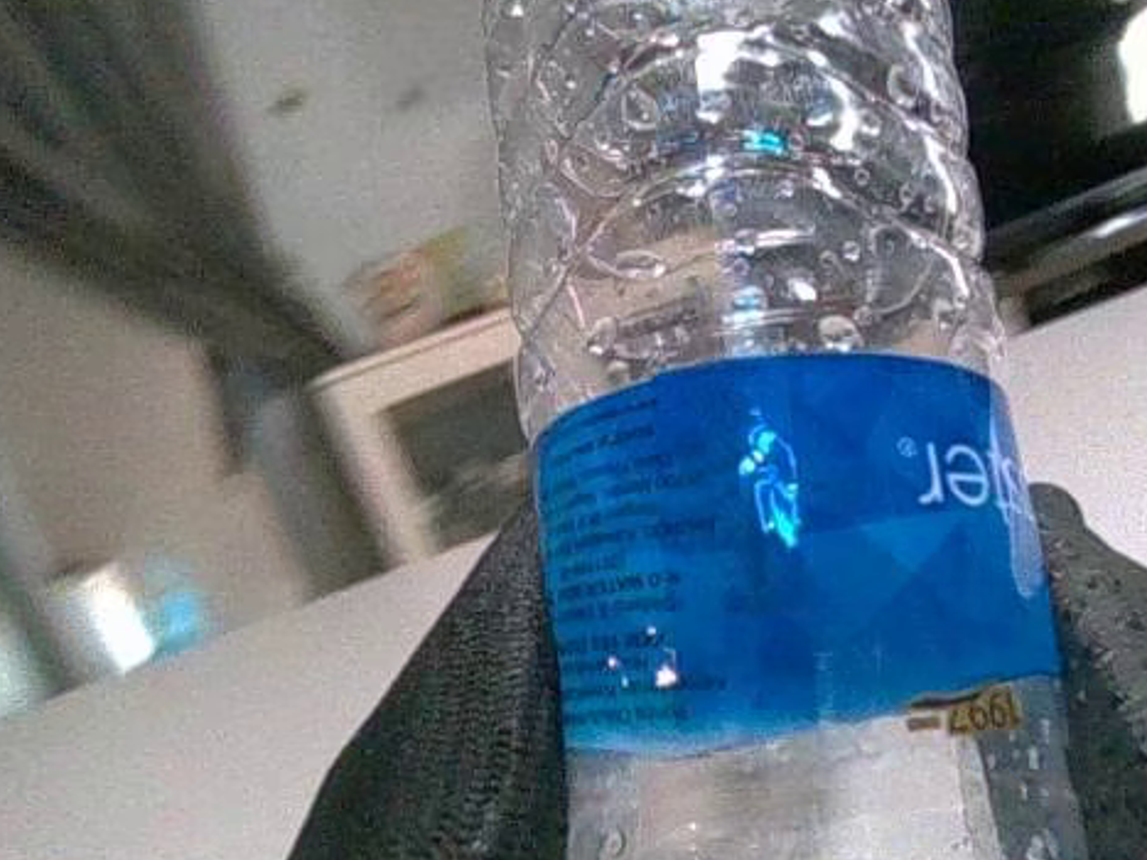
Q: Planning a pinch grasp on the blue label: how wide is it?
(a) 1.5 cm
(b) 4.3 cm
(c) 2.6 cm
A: (c)
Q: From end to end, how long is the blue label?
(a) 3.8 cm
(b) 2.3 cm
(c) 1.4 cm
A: (a)
